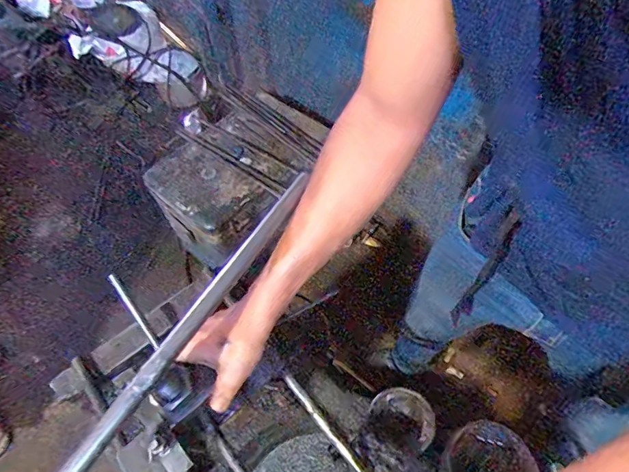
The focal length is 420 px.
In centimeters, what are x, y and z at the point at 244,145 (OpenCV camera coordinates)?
(-20.4, -26.3, 123.2)

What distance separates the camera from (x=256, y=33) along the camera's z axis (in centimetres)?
141.4

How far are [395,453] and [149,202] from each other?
93.4cm

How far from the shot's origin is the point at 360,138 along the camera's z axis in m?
0.40

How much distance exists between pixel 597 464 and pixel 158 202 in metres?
1.15

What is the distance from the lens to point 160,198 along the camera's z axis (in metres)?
1.14

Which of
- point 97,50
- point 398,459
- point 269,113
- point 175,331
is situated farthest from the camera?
point 97,50

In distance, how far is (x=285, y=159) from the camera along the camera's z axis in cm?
127.0

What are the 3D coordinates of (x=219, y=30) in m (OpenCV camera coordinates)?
(-0.365, -0.786, 1.622)

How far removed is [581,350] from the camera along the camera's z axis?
0.52 metres

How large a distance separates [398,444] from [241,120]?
3.349 ft

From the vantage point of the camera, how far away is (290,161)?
4.165 ft

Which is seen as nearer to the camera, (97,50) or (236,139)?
(236,139)

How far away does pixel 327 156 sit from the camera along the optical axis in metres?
0.42

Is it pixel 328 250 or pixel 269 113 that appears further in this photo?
pixel 269 113

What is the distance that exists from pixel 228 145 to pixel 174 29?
49.40 inches

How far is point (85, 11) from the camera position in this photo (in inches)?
94.00

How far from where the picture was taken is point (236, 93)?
1.43m

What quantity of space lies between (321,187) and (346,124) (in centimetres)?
6.5

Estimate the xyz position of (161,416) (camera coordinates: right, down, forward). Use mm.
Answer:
(-149, 176, 412)

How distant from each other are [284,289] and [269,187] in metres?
0.83

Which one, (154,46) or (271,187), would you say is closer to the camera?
(271,187)

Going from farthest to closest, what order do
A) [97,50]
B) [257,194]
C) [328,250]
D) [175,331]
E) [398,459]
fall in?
[97,50]
[257,194]
[398,459]
[328,250]
[175,331]
